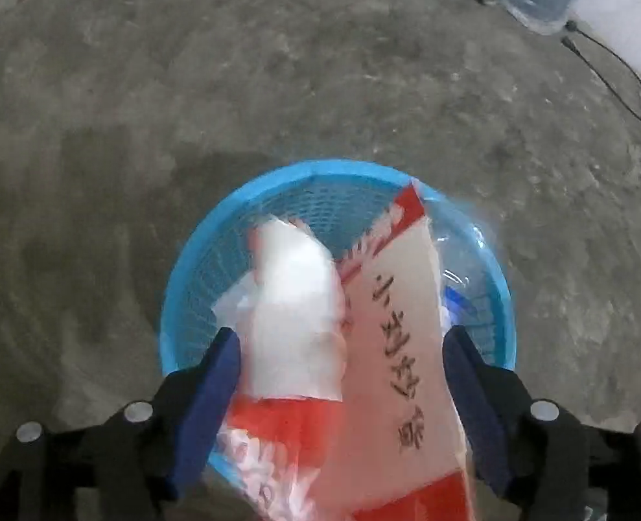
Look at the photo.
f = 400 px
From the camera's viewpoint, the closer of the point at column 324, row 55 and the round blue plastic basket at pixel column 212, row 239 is the round blue plastic basket at pixel column 212, row 239.
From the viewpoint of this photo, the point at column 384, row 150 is 535 millimeters away.
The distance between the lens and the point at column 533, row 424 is 73 millimeters.
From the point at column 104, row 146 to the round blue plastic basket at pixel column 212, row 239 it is 333 millimeters.
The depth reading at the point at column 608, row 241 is 593 millimeters.
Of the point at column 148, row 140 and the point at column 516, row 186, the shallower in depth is the point at column 148, row 140.
